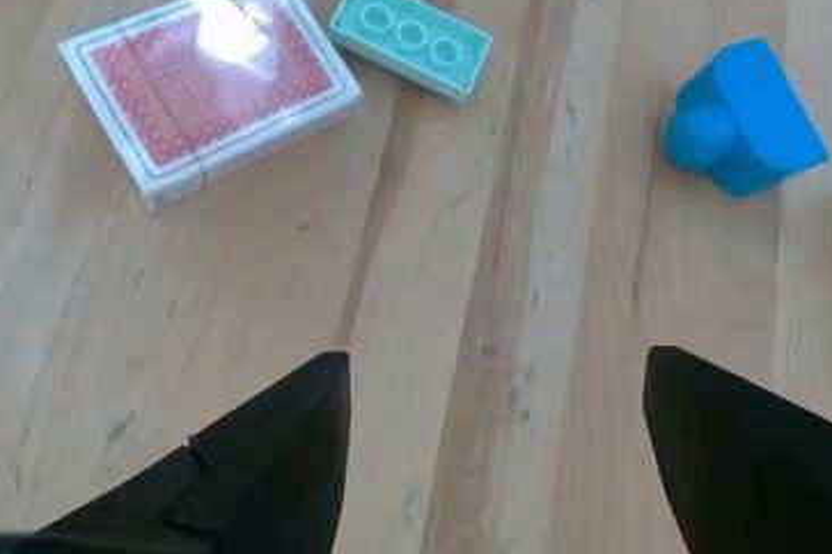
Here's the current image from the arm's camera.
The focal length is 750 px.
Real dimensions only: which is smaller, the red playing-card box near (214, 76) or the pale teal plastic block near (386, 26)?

The pale teal plastic block.

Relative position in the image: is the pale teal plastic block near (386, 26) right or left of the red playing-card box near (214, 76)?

Right.

